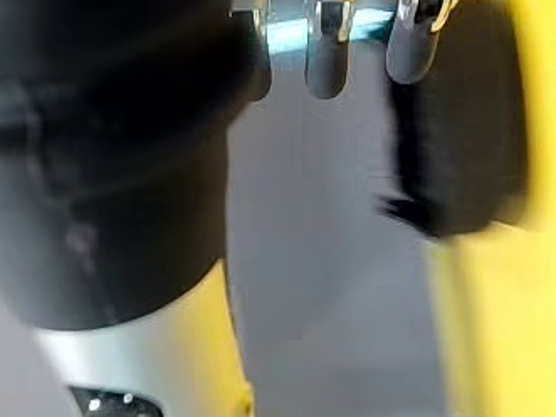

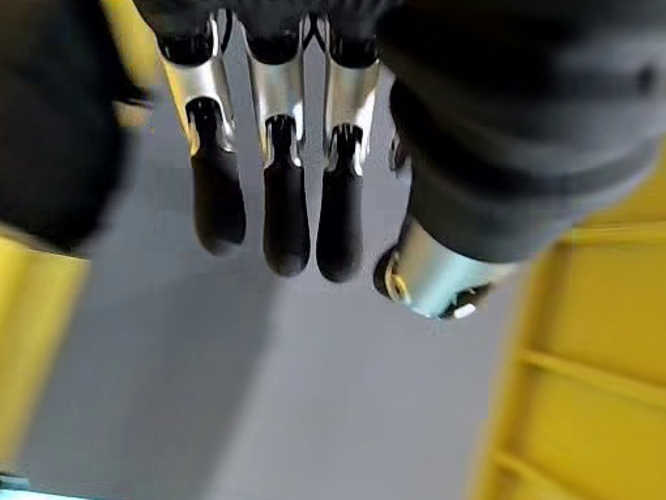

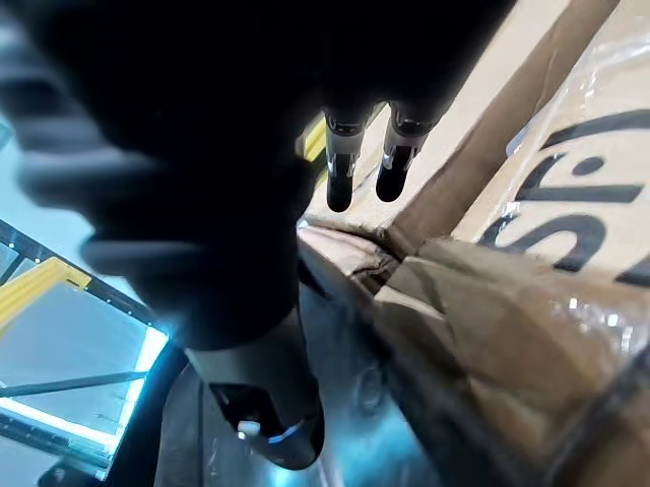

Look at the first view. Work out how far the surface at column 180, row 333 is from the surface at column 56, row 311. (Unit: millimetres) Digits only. 20
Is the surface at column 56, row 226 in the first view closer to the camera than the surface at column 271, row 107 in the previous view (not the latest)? Yep.
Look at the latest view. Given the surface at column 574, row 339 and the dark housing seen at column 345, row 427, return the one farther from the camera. dark housing seen at column 345, row 427
